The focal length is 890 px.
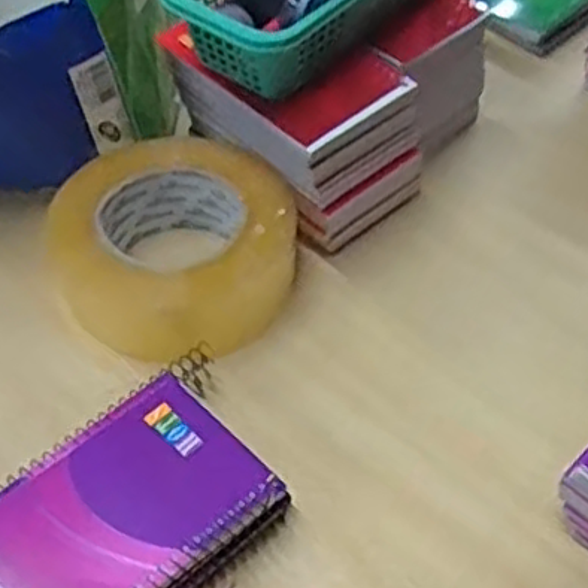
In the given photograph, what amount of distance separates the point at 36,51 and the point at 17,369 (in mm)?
172

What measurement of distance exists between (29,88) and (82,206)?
0.070m

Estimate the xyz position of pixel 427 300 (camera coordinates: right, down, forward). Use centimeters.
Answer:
(7.9, 0.4, 52.2)

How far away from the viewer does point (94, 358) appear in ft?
1.625

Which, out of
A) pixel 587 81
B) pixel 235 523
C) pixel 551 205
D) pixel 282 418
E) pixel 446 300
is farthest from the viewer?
pixel 587 81

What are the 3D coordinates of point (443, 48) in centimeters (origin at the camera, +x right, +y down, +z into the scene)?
(9.1, -14.9, 54.4)

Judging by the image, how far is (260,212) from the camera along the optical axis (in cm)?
50.4

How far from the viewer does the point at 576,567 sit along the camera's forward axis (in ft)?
1.338

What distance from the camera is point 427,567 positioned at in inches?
16.29

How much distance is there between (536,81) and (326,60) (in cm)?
23.4

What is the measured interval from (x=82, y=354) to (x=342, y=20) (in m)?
0.232

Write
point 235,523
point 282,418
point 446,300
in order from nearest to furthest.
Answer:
point 235,523
point 282,418
point 446,300

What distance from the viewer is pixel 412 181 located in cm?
57.1

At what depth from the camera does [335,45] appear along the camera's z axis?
19.74 inches

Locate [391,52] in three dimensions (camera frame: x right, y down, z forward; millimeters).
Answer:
(59, -143, 534)

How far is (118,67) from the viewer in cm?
52.6

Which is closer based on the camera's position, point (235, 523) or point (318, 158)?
point (235, 523)

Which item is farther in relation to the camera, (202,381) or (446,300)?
(446,300)

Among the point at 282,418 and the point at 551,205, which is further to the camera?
the point at 551,205

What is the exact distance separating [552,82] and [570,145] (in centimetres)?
6.6

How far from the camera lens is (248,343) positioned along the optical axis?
0.499 meters

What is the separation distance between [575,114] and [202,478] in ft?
1.324

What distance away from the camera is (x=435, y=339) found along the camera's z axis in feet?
1.653
